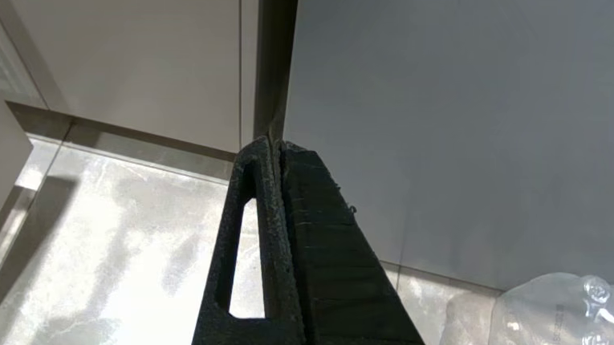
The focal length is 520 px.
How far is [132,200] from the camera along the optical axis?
32.59 inches

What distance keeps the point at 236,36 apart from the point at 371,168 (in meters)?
0.20

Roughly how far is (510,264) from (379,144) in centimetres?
28.9

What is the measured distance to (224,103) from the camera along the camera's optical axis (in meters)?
0.66

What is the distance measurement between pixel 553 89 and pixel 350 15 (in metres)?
0.17

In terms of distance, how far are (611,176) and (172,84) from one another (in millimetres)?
482

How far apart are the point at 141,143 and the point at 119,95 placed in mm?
190

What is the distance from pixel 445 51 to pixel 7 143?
58.3 centimetres

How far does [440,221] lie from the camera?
0.65 meters

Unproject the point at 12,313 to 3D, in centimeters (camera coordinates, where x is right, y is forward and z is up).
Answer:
(-44.4, 72.4, -21.3)

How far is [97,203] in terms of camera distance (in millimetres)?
816

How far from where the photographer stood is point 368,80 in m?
0.46

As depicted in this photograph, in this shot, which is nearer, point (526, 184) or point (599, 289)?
point (526, 184)

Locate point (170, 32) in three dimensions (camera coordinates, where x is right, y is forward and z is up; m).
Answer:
(-0.154, 0.567, 0.158)

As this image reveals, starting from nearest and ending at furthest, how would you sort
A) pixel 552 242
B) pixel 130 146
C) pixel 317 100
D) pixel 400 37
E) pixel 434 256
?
pixel 400 37 → pixel 317 100 → pixel 552 242 → pixel 434 256 → pixel 130 146

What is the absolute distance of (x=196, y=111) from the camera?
68.9 cm

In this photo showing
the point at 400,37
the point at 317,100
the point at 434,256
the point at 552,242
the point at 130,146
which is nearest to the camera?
the point at 400,37

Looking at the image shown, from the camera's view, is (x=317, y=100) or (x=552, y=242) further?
(x=552, y=242)

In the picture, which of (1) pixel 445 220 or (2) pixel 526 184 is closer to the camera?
(2) pixel 526 184

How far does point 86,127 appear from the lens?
878 mm

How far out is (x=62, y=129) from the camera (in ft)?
2.86

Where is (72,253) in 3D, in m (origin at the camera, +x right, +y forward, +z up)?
(-0.371, 0.776, -0.128)

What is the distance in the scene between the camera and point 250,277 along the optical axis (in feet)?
2.60
